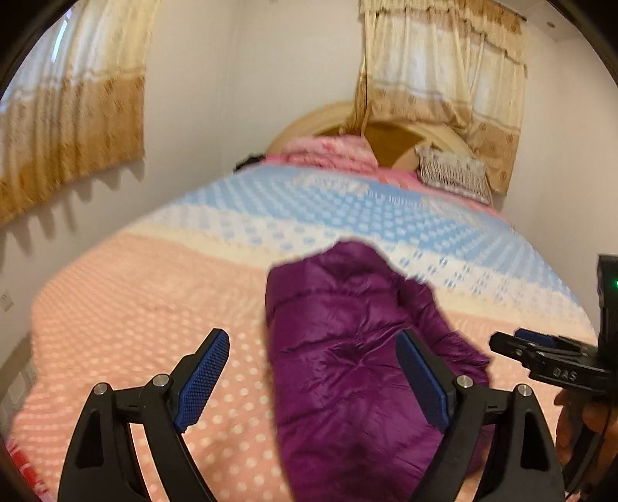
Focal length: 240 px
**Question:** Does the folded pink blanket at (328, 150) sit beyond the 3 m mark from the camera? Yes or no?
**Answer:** No

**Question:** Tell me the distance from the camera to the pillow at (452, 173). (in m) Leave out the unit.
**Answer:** 1.36

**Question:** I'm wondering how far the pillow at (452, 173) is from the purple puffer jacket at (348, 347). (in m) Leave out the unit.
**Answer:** 1.66

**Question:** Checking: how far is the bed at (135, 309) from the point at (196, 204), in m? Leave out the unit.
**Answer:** 0.46

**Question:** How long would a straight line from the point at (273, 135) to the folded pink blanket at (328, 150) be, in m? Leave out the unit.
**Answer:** 0.76

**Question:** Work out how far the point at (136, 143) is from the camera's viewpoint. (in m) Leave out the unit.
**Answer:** 0.99

